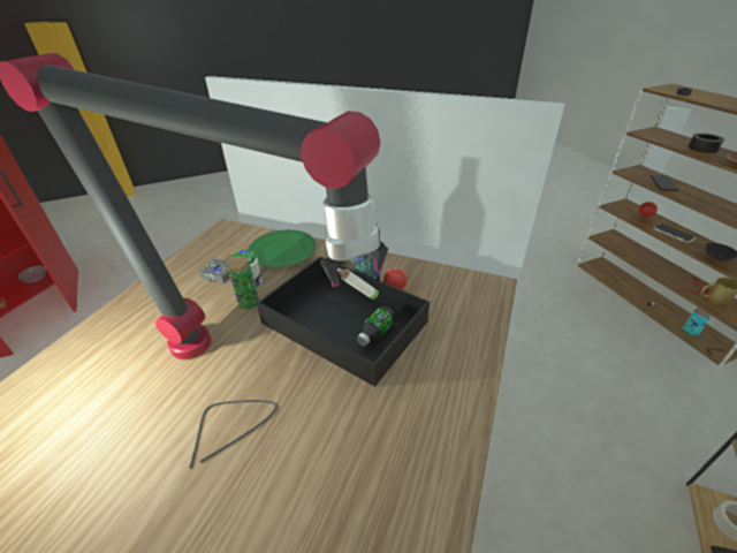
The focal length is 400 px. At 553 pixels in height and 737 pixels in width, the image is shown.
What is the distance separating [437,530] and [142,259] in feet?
2.602

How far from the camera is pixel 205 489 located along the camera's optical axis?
2.512ft

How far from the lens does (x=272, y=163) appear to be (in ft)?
4.872

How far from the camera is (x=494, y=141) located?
1151 mm

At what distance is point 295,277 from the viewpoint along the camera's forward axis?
3.815ft

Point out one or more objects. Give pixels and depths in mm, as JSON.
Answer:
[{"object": "bottle", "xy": [377, 325], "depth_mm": 1024}, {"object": "box", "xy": [215, 271], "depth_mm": 1264}, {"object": "plate", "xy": [282, 248], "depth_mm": 1405}]

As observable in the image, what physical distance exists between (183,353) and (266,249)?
50.3 cm

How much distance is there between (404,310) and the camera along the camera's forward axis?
1130 millimetres

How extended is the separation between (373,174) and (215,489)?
1000mm

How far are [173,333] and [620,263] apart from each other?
2.377m

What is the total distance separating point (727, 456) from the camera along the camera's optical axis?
1427 millimetres

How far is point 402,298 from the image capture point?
111.1 centimetres

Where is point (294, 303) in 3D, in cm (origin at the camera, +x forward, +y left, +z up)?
(117.6, 21.6, -7.9)

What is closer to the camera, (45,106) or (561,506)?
(45,106)

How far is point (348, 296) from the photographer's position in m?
1.195

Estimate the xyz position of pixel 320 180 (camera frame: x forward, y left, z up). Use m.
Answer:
(0.536, 0.064, 0.128)

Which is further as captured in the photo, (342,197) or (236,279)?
(236,279)

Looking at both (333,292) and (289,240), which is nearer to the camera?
(333,292)
